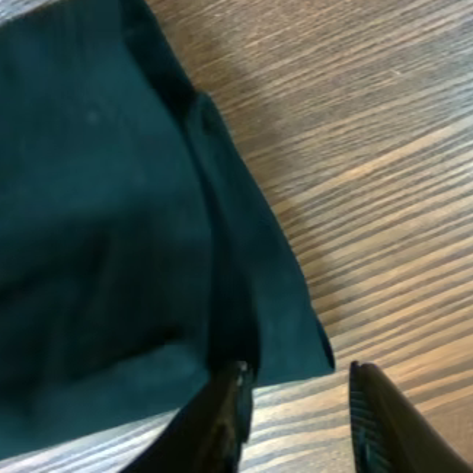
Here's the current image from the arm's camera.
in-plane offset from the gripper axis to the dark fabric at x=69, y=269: left 93 mm, down 29 mm
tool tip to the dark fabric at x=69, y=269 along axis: 89 mm
